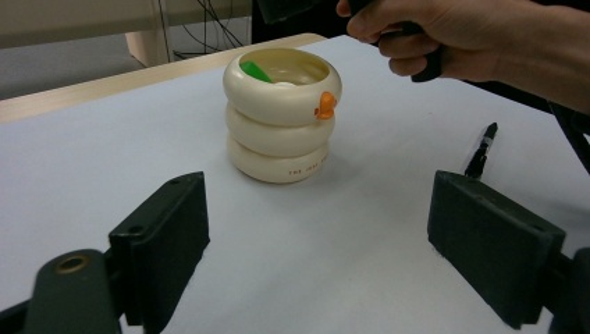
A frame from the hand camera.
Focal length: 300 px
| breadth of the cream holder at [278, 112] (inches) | 3.6 |
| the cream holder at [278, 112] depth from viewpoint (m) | 0.230 |
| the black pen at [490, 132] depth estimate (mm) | 379 |
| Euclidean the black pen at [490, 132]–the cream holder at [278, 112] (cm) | 30.1 |
